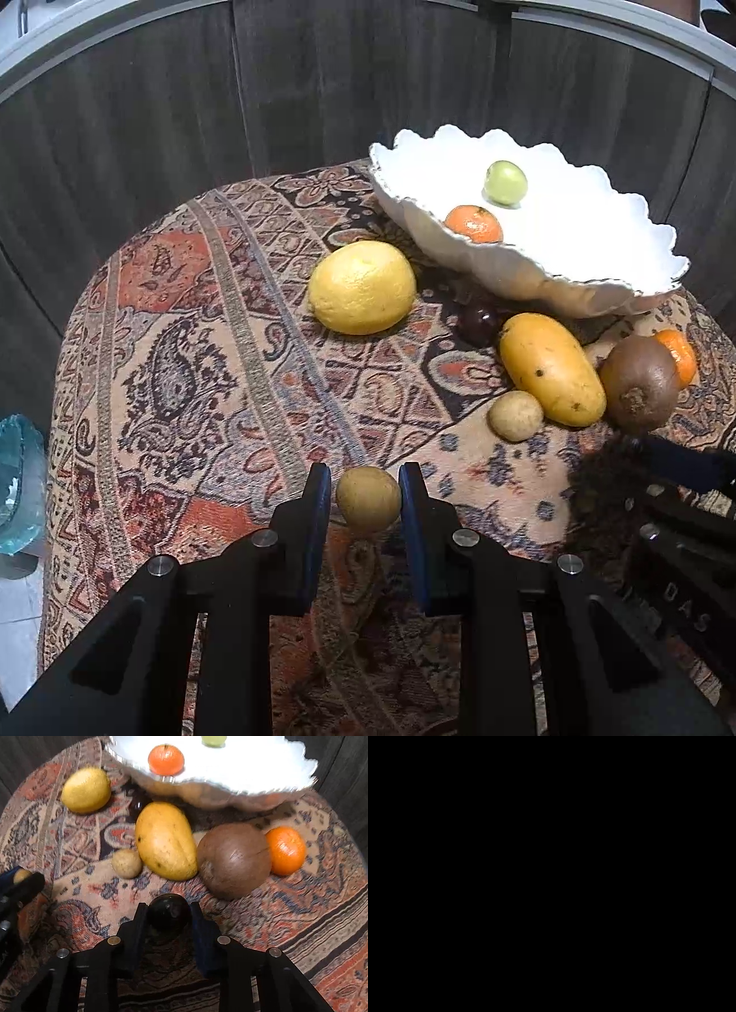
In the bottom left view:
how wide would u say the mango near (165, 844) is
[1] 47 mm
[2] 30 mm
1
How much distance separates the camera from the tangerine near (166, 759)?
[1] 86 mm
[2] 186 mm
2
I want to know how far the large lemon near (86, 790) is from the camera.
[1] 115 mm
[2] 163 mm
2
